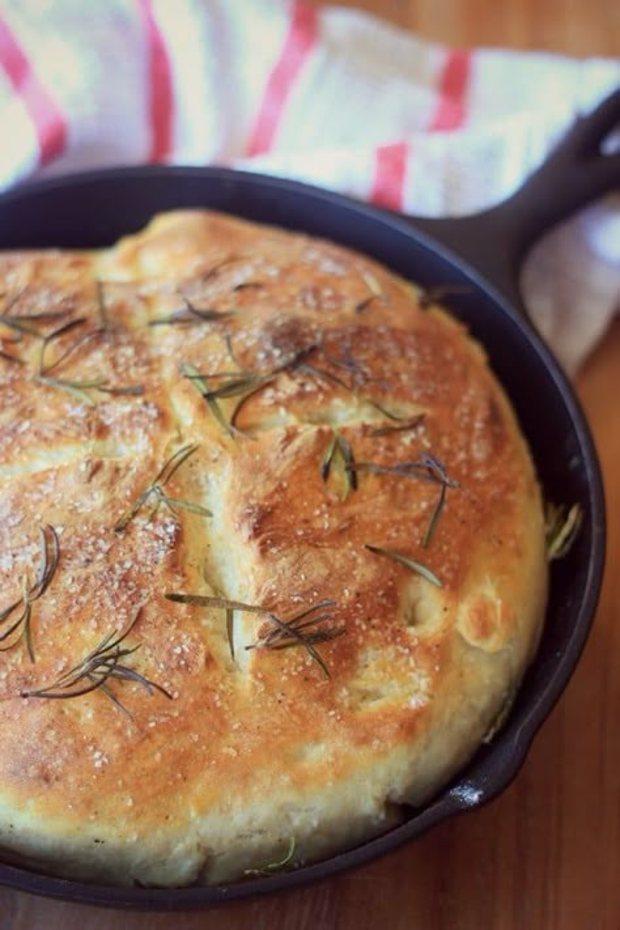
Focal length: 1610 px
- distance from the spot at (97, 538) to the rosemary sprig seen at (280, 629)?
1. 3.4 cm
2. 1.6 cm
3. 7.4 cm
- 3. 7.4 cm
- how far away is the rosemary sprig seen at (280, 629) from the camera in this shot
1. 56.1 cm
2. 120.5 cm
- 1. 56.1 cm
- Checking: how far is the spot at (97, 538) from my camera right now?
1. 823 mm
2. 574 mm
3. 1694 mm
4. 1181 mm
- 2. 574 mm
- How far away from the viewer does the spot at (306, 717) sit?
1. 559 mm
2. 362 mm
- 1. 559 mm
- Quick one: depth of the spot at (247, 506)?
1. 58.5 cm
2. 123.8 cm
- 1. 58.5 cm
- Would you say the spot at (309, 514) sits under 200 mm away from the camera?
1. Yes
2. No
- 2. No
